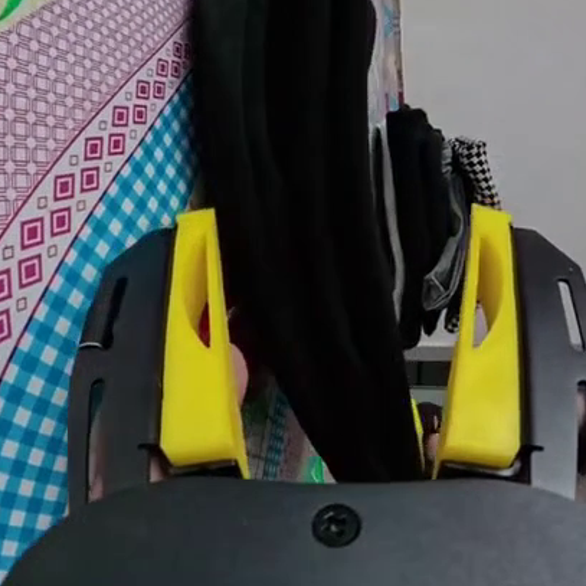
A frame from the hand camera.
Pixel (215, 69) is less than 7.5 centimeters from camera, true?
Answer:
no
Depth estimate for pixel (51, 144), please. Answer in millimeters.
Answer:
Roughly 98 millimeters from the viewpoint.
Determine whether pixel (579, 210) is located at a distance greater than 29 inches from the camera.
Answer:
yes
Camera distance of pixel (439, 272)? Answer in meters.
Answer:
The camera is 0.869 meters from pixel (439, 272).
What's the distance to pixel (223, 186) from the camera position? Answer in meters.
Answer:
Its depth is about 0.152 meters.
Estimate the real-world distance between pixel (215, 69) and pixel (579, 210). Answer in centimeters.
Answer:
About 147.8 centimeters, straight-line.
